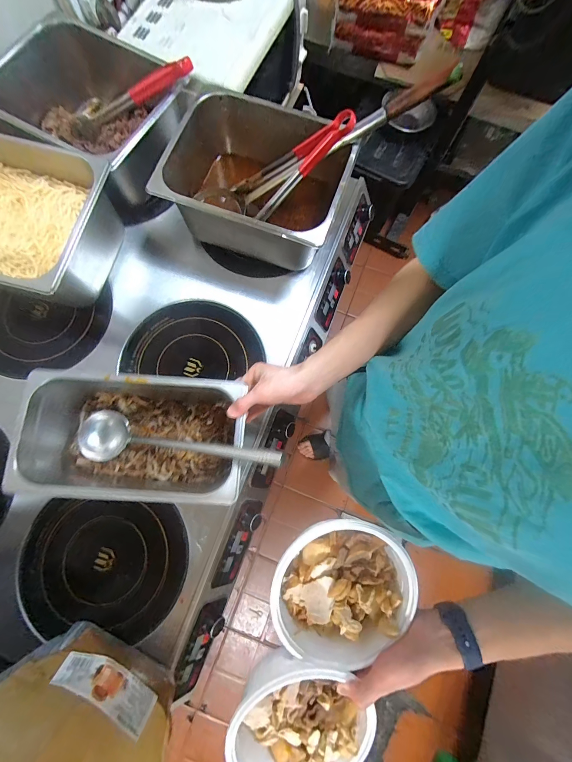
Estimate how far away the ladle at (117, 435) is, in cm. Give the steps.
Opposite edges: (76, 445), (282, 452)
Actual size ≈ 31.5 cm
Apparent size = √((282 - 76)² + (452 - 445)²) = 206 px
Focal length ≈ 310 px
Distance = focal length × actual size / apparent size = 310 × 31.5 / 206 = 47.4 cm
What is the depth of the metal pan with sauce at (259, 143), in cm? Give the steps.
Opposite edges: (166, 148), (338, 203)
Actual size ≈ 35.9 cm
Apparent size = √((338 - 166)² + (203 - 148)²) = 181 px
Distance = focal length × actual size / apparent size = 310 × 35.9 / 181 = 61.5 cm
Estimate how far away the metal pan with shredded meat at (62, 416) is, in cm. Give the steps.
Opposite edges: (9, 453), (242, 465)
Actual size ≈ 37.1 cm
Apparent size = √((242 - 9)² + (465 - 453)²) = 233 px
Distance = focal length × actual size / apparent size = 310 × 37.1 / 233 = 49.4 cm
